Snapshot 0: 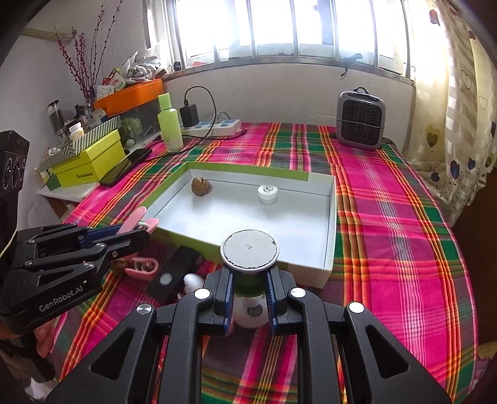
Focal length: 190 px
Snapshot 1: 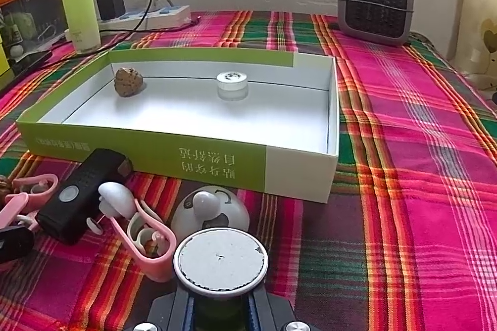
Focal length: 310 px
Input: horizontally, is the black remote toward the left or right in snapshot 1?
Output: Left.
